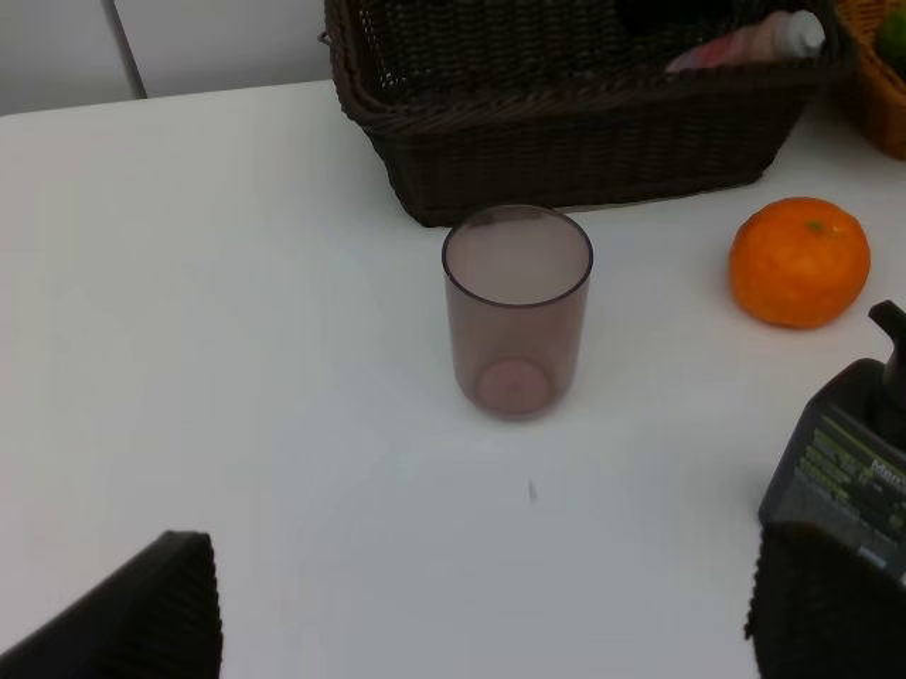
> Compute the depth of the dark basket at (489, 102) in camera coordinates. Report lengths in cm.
~46.6 cm
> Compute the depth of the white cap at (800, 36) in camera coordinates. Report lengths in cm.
~51.3 cm
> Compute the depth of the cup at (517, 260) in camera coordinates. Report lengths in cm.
~42.8 cm
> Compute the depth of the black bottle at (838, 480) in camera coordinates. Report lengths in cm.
~34.7 cm
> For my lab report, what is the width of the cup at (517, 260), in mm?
~64 mm
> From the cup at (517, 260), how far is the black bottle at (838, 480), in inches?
~6.9 in
